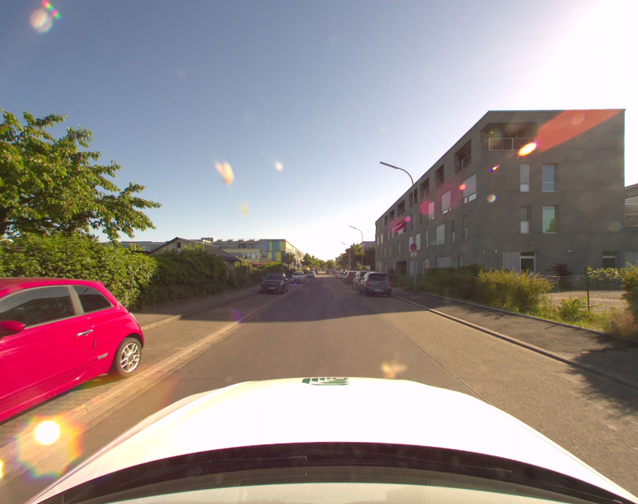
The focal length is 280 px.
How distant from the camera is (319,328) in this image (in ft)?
24.2

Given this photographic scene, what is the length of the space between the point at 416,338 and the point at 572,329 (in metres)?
4.01

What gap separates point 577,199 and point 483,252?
8653 millimetres

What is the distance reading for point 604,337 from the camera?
6034mm

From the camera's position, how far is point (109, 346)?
12.5ft

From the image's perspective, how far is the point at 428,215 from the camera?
3995 centimetres

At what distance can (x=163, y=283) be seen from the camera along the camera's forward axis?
458 inches

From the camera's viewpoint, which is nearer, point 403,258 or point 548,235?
point 548,235

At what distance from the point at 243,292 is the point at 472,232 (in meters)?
22.4

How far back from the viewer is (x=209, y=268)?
1577cm

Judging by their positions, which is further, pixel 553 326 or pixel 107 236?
pixel 107 236

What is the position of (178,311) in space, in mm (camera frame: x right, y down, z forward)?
(-4548, 1923, 9144)

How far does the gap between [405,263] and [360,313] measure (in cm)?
4983

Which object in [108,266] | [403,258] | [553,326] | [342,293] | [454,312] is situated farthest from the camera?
[403,258]

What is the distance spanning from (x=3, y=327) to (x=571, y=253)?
32882 mm

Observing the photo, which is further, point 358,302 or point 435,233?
point 435,233

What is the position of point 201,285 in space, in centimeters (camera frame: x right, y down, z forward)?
(-626, 178, 1515)

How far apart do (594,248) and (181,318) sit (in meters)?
32.1

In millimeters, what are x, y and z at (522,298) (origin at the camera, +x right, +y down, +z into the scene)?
(7661, 1751, 10560)

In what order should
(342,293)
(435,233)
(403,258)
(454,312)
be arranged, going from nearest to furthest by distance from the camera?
(454,312)
(342,293)
(435,233)
(403,258)

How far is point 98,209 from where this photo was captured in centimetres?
800

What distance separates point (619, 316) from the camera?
6264mm

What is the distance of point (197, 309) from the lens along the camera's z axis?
10.4m
